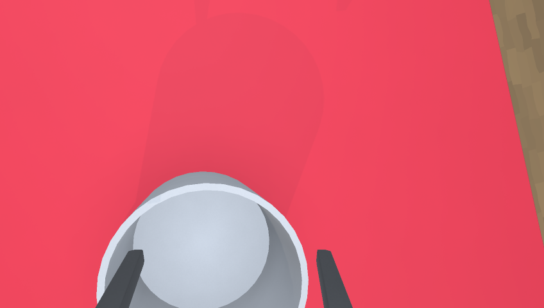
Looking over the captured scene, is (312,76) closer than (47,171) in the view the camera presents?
No

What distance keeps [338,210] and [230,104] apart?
10.1 cm

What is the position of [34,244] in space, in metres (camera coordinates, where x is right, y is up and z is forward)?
(-0.141, -0.054, 0.250)

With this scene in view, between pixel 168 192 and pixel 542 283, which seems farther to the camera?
pixel 542 283

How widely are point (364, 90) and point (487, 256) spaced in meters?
0.15

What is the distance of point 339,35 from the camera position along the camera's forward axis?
0.927ft

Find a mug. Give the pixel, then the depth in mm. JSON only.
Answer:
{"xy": [209, 248], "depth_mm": 265}

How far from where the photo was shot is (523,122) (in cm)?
103.5

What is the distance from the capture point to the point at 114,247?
0.573ft

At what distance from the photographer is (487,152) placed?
30.4cm

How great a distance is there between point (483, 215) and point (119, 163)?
0.833 ft

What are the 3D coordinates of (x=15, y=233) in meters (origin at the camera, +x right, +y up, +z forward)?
(-0.152, -0.047, 0.248)

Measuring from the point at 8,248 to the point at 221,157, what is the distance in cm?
13.6

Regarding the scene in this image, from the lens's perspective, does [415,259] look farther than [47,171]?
Yes

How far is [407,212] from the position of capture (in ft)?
0.96

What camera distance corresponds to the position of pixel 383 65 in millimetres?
289

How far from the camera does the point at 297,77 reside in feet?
0.91

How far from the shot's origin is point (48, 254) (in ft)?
0.83
